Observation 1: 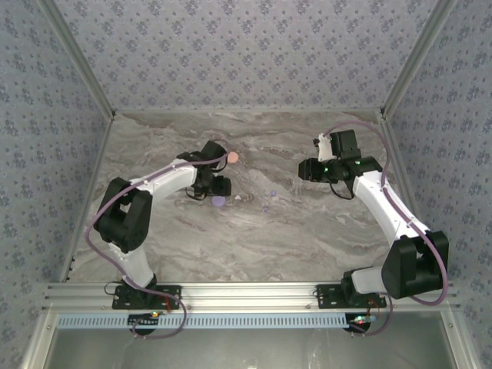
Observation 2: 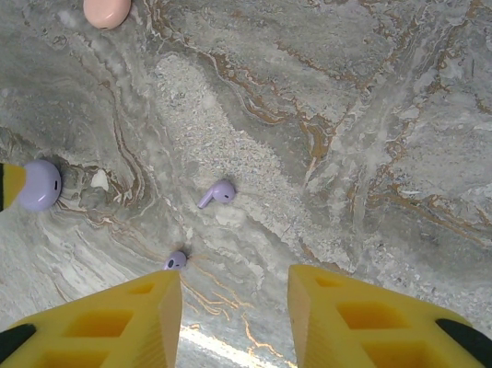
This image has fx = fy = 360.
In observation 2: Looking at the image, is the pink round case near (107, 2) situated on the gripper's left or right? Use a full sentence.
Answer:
To grasp the pink round case near (107, 2), the jaws have to slide left.
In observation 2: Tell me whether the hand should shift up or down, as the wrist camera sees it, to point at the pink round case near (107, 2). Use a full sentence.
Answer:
To line up on the pink round case near (107, 2), the camera view shows the gripper should go up.
